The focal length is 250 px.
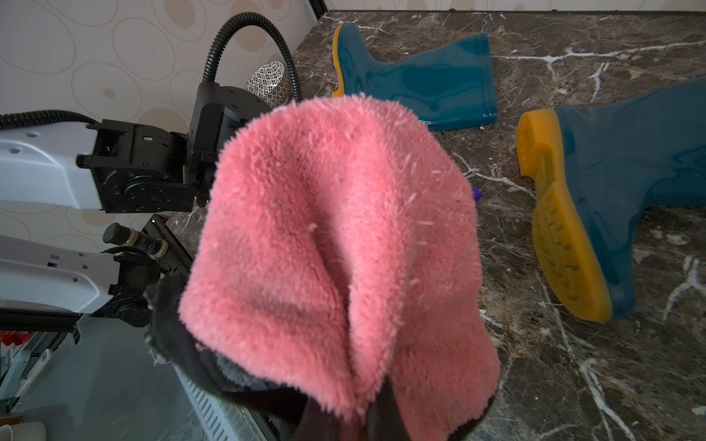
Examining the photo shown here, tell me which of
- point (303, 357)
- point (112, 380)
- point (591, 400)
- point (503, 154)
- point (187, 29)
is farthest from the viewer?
point (187, 29)

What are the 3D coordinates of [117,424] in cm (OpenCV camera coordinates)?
(-41.4, 33.9, 43.5)

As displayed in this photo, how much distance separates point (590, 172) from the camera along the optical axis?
0.252 metres

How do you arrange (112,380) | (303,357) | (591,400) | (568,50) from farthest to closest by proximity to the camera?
(112,380), (568,50), (591,400), (303,357)

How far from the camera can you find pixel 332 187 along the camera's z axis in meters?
0.075

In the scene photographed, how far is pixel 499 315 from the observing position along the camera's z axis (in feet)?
0.959

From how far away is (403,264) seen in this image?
0.071 meters

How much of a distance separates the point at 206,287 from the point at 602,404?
14.12 inches

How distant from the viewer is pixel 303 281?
0.070 meters

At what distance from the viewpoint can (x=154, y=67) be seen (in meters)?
0.541

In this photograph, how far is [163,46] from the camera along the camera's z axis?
1.767 feet

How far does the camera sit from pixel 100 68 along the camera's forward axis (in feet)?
1.582

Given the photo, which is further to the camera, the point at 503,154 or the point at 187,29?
the point at 187,29

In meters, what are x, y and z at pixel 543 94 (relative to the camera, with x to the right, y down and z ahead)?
(0.293, -0.177, 0.376)

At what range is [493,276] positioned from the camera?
310 millimetres

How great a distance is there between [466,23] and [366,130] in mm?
588

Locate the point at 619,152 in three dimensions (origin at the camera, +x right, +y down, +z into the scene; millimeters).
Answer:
(283, -65, 260)

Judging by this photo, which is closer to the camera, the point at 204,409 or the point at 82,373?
the point at 204,409

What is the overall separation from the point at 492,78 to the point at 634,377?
384mm

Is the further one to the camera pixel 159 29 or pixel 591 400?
pixel 159 29

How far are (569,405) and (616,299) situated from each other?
0.389 feet

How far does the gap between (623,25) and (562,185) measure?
1.089 ft

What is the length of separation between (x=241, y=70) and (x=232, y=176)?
0.756 metres
